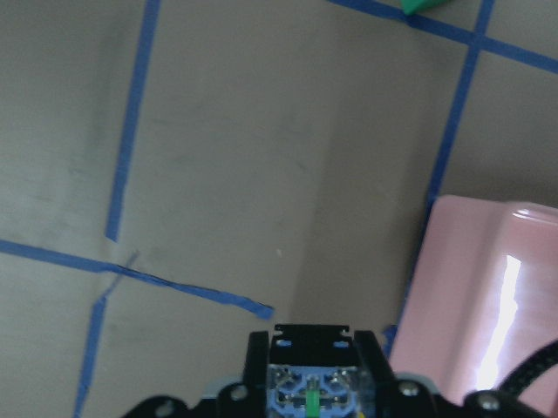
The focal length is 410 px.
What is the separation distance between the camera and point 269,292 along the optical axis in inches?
12.84

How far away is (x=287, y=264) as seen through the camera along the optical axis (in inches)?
12.71

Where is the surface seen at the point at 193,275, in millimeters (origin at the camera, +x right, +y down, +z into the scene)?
(-69, 51, 319)

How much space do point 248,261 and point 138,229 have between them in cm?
8.8

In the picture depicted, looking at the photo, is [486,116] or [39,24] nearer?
[39,24]

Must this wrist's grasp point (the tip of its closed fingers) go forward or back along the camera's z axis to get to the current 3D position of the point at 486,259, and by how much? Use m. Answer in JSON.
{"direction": "forward", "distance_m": 0.071}

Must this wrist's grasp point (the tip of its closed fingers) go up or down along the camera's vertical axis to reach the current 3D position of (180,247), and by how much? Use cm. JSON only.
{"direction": "up", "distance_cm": 2.9}

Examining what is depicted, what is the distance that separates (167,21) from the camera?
284 millimetres

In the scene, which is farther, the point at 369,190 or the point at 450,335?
the point at 369,190

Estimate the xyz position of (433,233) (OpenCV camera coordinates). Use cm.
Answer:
(11.7, 1.8, 30.9)

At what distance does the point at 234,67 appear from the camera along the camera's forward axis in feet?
0.96

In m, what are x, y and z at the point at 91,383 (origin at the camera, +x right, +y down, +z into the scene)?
(-0.154, 0.142, 0.329)

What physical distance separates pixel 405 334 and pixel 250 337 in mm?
205

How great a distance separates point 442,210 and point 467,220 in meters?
0.04

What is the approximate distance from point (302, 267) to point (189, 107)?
0.494 feet

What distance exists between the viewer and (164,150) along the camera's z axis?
0.30 meters

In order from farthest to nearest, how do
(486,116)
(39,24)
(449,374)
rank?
(486,116), (39,24), (449,374)

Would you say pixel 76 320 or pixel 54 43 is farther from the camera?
pixel 76 320

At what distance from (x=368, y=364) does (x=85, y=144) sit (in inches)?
10.09

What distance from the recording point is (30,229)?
30.4 cm

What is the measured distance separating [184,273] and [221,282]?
0.03 meters

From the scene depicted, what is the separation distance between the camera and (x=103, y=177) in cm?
30.1

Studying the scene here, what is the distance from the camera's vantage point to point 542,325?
319 millimetres

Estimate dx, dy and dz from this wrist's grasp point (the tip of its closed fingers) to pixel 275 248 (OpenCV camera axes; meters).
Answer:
(-0.016, -0.028, 0.160)

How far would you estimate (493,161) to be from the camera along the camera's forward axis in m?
0.32

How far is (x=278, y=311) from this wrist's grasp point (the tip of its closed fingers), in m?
0.17

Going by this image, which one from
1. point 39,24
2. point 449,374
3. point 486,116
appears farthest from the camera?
point 486,116
